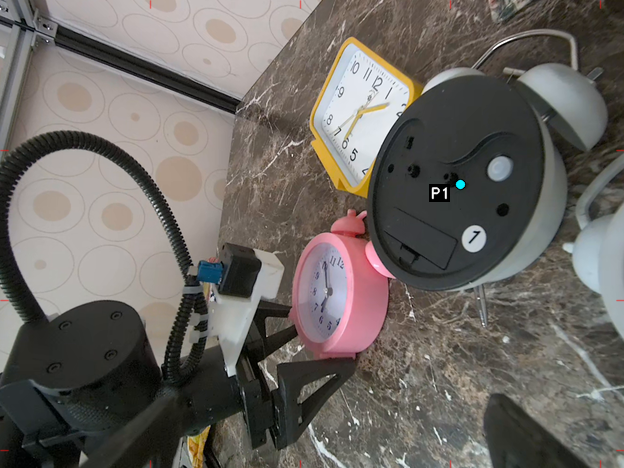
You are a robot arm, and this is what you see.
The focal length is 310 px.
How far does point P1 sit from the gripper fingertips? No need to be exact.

Approximately 131 millimeters.

